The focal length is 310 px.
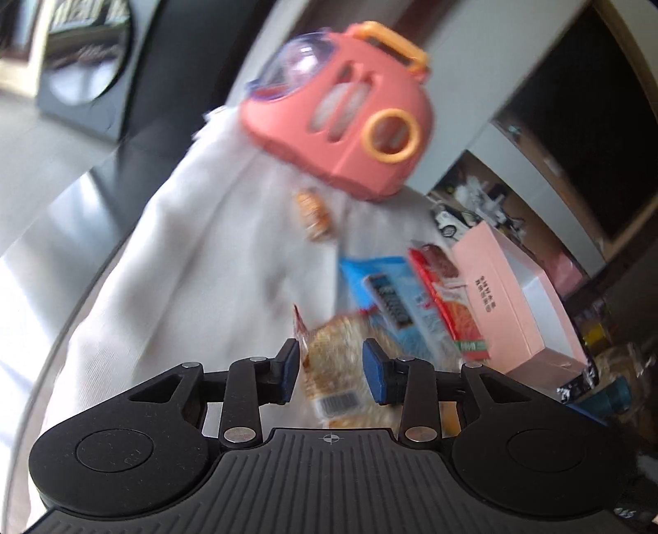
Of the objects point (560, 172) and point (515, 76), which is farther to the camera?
point (560, 172)

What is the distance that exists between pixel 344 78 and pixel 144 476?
1.008ft

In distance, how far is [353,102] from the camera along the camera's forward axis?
263 millimetres

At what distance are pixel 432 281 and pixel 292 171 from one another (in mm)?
186

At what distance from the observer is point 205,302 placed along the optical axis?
17.0 cm

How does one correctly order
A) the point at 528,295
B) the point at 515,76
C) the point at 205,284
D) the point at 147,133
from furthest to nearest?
the point at 515,76 → the point at 147,133 → the point at 528,295 → the point at 205,284

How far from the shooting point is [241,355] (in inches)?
6.37

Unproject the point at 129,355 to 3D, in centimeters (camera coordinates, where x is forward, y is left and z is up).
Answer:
(12.4, 9.9, -4.2)

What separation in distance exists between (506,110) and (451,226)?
136.0 cm

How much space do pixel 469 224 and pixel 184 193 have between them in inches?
15.43

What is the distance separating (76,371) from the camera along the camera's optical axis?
103mm

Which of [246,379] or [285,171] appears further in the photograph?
[285,171]

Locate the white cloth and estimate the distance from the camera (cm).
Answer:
(198,267), 18.2 cm

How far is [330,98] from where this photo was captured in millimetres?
261

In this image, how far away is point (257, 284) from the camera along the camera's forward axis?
200mm

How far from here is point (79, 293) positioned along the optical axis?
0.572m

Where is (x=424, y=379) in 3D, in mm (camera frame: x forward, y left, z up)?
(87, -29, -33)

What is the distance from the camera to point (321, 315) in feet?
0.696

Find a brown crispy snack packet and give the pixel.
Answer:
(340, 356)
